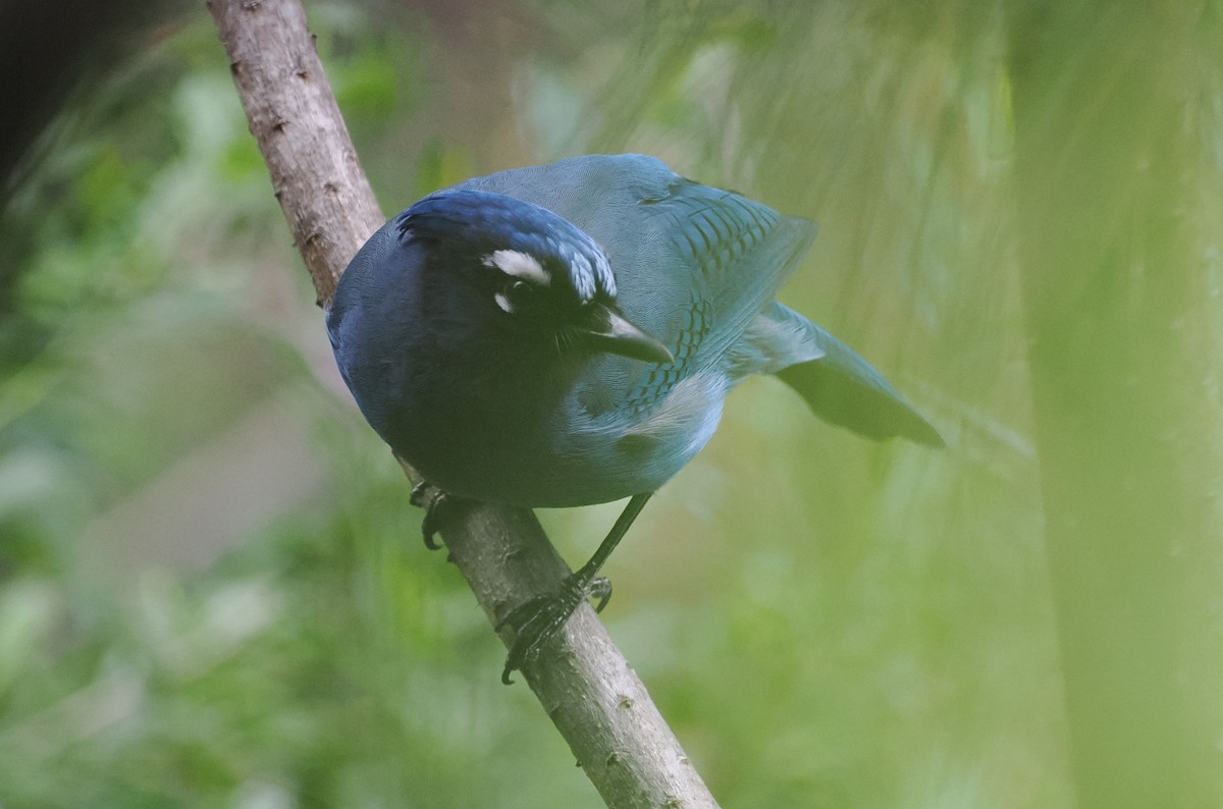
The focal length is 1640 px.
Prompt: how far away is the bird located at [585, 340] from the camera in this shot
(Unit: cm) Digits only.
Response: 37.8

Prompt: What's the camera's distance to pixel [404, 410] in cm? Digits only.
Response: 38.9

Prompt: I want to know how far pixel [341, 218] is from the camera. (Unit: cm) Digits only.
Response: 43.3

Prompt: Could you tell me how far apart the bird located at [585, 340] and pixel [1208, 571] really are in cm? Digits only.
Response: 15.8

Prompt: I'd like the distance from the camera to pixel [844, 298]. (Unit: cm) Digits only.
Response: 28.3

